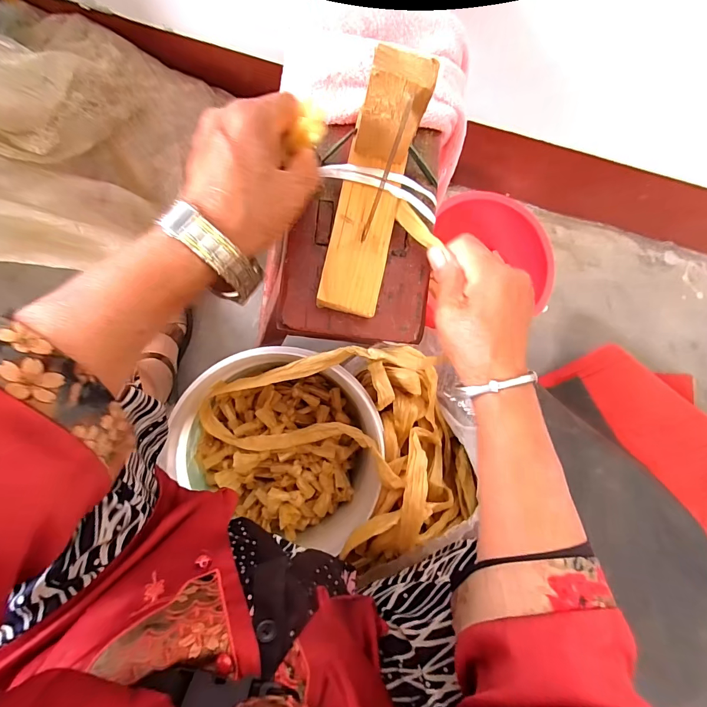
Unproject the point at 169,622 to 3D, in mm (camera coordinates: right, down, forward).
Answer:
(-123, 180, 249)

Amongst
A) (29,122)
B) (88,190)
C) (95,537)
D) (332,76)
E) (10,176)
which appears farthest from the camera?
(88,190)

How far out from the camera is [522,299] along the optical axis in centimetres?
26.2

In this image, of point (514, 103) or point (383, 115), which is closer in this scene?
point (383, 115)

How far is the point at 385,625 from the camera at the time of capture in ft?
1.104

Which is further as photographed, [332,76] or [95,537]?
[332,76]

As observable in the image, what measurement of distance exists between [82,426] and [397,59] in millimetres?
266

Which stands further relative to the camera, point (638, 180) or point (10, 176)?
point (638, 180)

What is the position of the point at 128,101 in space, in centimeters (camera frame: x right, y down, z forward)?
(-31.8, -35.6, 52.5)

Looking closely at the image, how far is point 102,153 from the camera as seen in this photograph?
56.0 centimetres

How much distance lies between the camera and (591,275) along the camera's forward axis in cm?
81.6

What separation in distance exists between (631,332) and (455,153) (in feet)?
2.339

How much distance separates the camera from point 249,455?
497mm

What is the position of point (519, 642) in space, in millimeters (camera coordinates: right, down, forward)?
(98, 170, 218)

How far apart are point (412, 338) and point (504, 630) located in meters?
0.201

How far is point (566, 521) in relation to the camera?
0.805 feet

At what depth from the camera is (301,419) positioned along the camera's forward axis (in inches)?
21.76

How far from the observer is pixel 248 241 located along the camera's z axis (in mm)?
214

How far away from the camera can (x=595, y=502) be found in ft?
1.753

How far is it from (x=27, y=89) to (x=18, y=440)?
47.2 centimetres

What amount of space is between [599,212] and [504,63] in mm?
466

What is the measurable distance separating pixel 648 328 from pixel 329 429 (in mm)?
785

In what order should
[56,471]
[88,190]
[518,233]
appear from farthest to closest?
1. [518,233]
2. [88,190]
3. [56,471]
